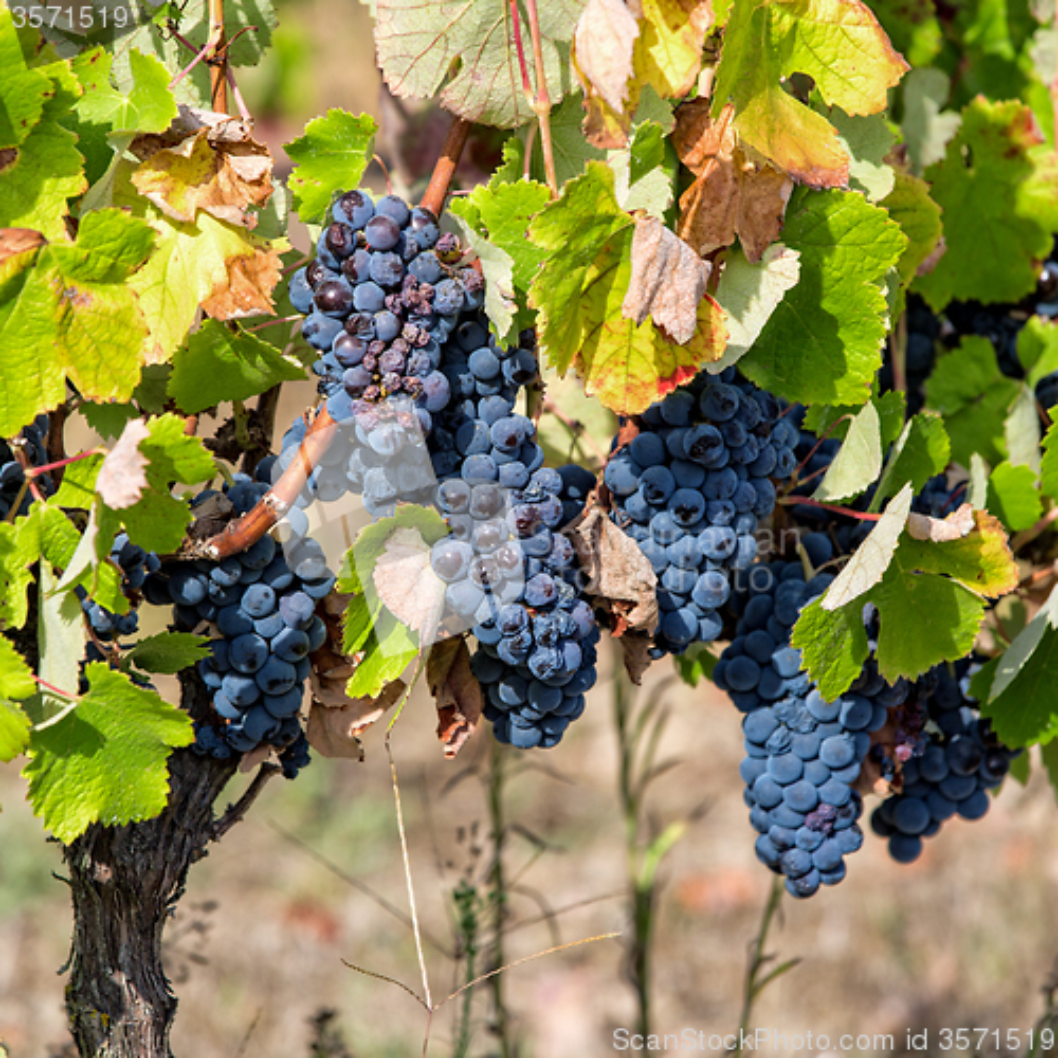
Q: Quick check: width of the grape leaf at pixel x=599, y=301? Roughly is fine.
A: Approximately 11 centimetres.
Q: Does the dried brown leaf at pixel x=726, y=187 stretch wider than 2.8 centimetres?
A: Yes.
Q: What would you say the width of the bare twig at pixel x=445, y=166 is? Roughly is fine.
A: Approximately 1 centimetre.
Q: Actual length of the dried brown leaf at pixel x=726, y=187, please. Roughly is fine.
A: Approximately 8 centimetres.
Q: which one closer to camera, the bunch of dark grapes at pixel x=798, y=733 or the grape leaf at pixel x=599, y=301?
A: The grape leaf.
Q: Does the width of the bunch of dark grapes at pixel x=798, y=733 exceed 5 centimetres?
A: Yes.
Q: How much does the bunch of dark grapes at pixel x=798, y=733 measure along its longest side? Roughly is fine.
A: Approximately 19 centimetres.
